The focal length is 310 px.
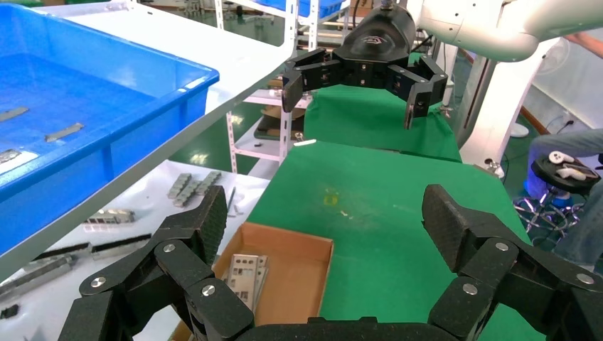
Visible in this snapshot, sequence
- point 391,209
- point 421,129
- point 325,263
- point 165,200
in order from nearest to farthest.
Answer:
point 325,263 < point 391,209 < point 165,200 < point 421,129

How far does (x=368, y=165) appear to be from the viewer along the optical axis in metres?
0.867

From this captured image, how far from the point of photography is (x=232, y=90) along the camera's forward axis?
54.4 cm

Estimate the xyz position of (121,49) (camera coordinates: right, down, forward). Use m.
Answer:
(-0.265, -0.183, 0.449)

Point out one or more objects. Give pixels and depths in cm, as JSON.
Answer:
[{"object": "box", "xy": [313, 285], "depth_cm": 53.6}]

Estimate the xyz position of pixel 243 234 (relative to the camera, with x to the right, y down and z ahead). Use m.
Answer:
(-0.112, 0.116, 0.592)

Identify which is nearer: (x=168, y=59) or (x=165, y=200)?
(x=168, y=59)

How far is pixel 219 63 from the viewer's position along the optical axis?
66.3cm

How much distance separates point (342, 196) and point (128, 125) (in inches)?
20.99

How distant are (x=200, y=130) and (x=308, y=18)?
1072 mm

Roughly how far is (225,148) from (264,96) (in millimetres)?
776

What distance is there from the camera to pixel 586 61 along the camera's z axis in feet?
8.177

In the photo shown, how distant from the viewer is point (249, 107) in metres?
2.833

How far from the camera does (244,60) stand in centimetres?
69.3

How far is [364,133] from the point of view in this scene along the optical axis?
4.729 ft

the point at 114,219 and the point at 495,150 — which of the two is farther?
the point at 495,150

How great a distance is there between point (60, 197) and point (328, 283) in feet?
1.359

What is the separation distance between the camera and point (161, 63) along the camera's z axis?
0.447 meters
